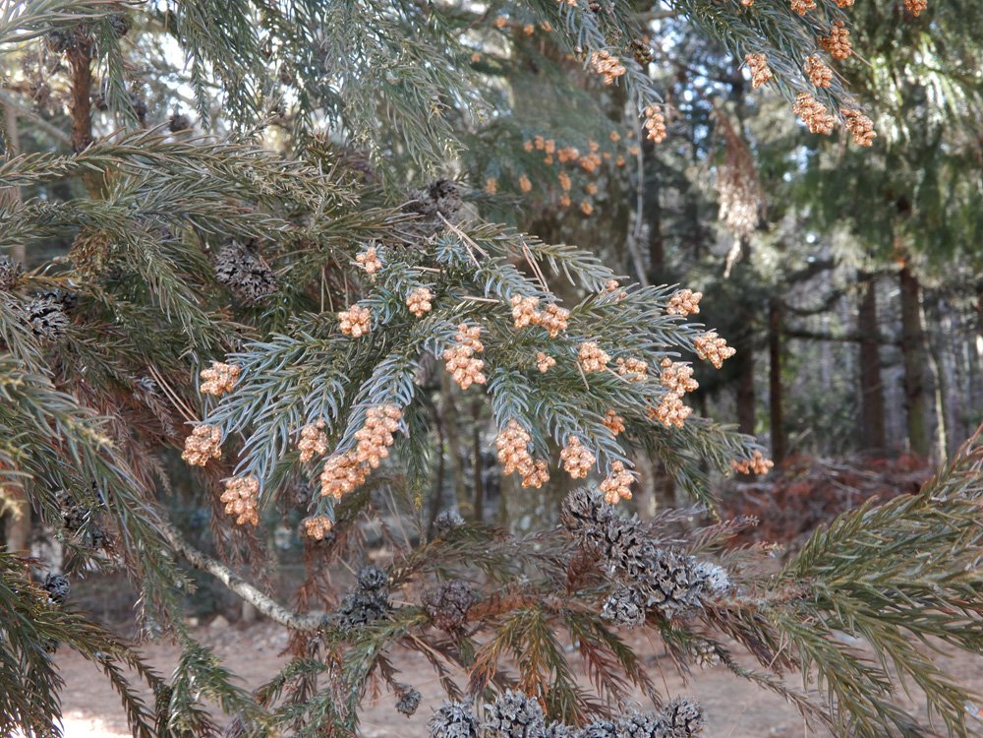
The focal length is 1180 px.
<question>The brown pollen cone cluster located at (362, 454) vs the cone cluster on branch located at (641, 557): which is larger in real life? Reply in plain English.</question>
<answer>That would be the cone cluster on branch.</answer>
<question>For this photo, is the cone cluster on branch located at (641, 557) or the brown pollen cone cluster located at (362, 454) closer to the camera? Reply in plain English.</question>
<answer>Closer: the brown pollen cone cluster</answer>
